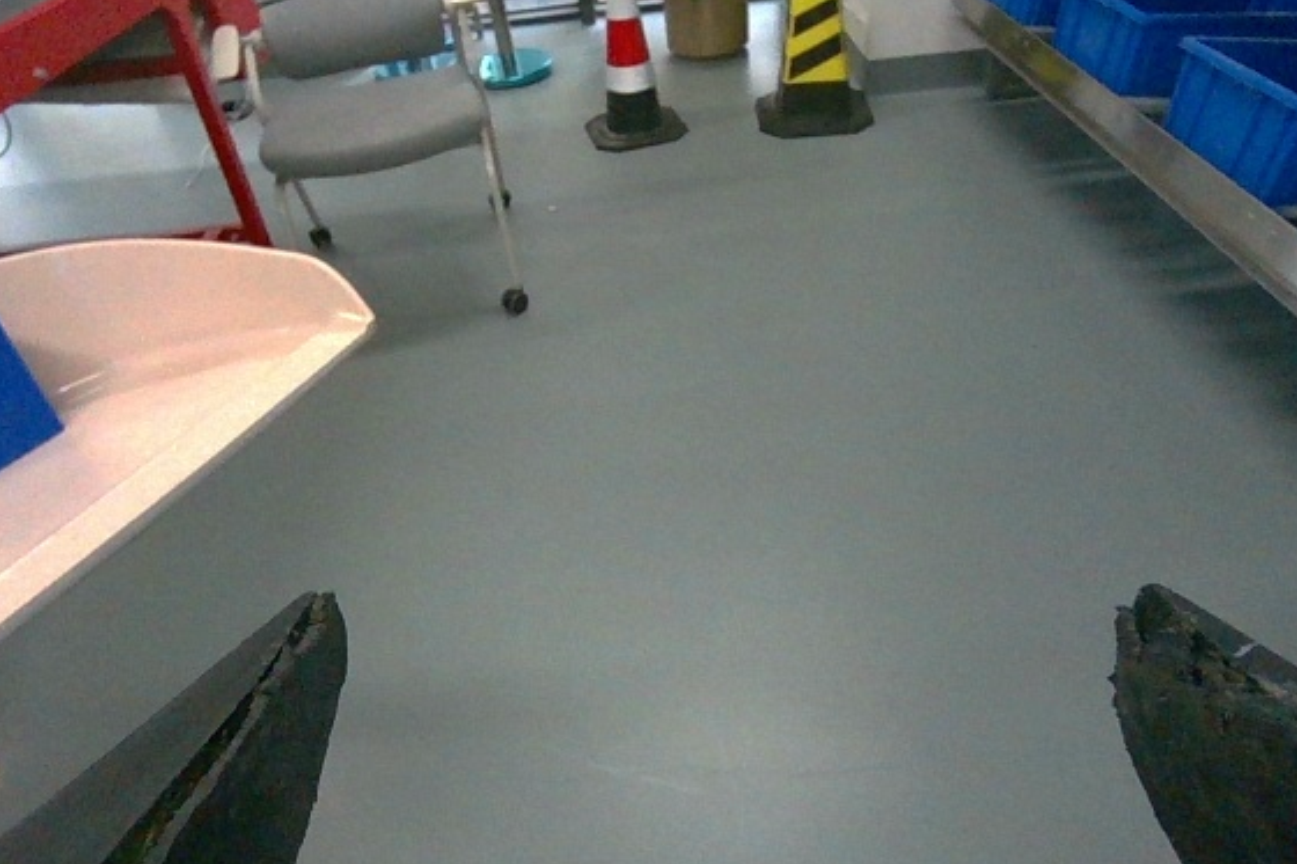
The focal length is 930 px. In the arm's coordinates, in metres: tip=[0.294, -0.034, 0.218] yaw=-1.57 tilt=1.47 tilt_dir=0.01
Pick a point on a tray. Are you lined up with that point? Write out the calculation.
Tray: at (130, 367)
Where the gripper would land if lowered vertically: below the picture
Offset right in the picture ~ -0.233 m
Offset up in the picture ~ 0.244 m
Picture right, in the arm's axes = (cos(yaw), sin(yaw)) = (cos(-1.57), sin(-1.57)) = (0.001, -1.000)
Picture up, in the arm's axes = (-sin(yaw), cos(yaw)) = (1.000, 0.001)
Move = offset right * picture right + offset up * picture up = -0.233 * (0.001, -1.000) + 0.244 * (1.000, 0.001) = (0.244, 0.233) m
Goal = tip + move = (0.294, -0.034) + (0.244, 0.233) = (0.538, 0.199) m
Distance to move = sqrt(0.244**2 + 0.233**2) = 0.337 m
Lined up (within 0.02 m)? 0.337 >= 0.02, so no
